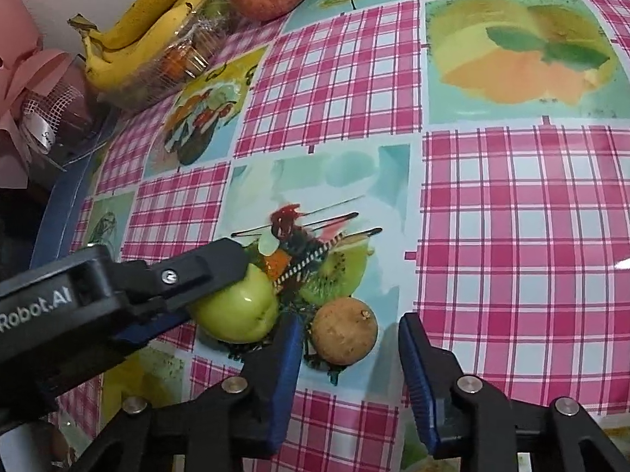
Question: If this photo were rotated 90 degrees clockwise, would the green fruit located at 241,313 end up below or above the small brown fruit located at 344,330?
Answer: above

Question: Suppose the green fruit located at 241,313 and the small brown fruit located at 344,330 swapped spots. In the image, which side of the small brown fruit located at 344,330 would the green fruit located at 241,313 then be on: right or left?
Answer: right

